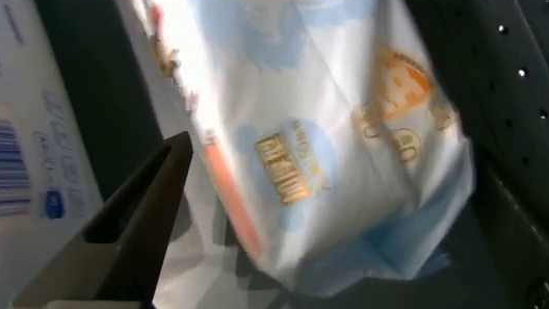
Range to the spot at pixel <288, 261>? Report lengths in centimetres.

Close to 7.8 centimetres.

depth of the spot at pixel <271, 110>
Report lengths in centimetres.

I'd estimate 8.3 centimetres.

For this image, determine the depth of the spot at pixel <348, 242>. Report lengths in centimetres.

Approximately 8.0 centimetres.

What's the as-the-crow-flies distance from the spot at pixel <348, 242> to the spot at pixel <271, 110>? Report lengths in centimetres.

Roughly 3.7 centimetres.

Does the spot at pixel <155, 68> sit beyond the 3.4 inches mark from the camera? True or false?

true

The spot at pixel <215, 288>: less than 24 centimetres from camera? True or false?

true

